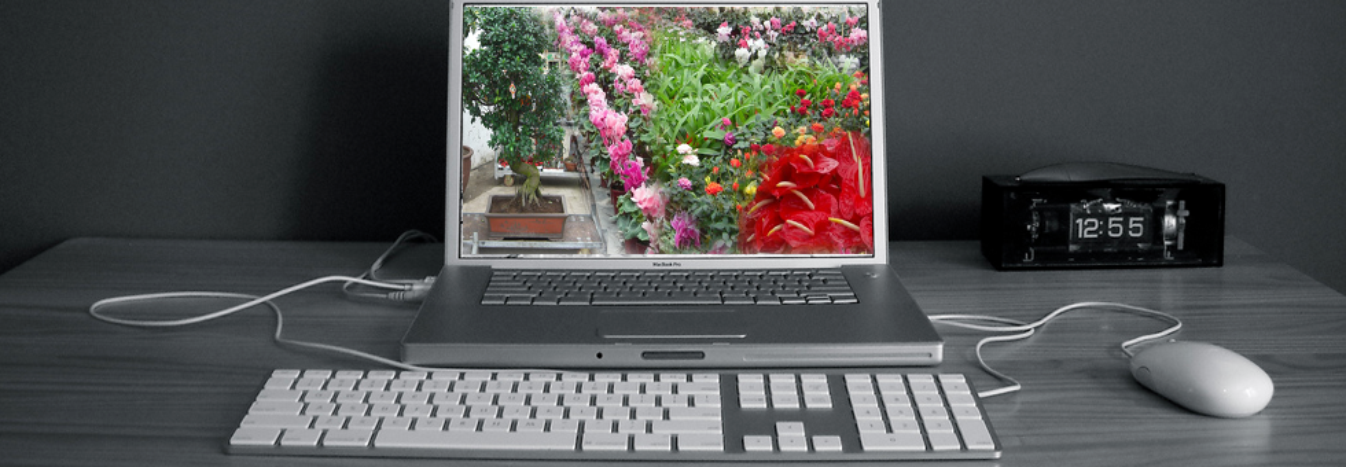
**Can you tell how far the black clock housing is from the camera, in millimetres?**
1294

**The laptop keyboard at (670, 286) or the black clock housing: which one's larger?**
laptop keyboard

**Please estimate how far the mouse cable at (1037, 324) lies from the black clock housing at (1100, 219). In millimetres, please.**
177

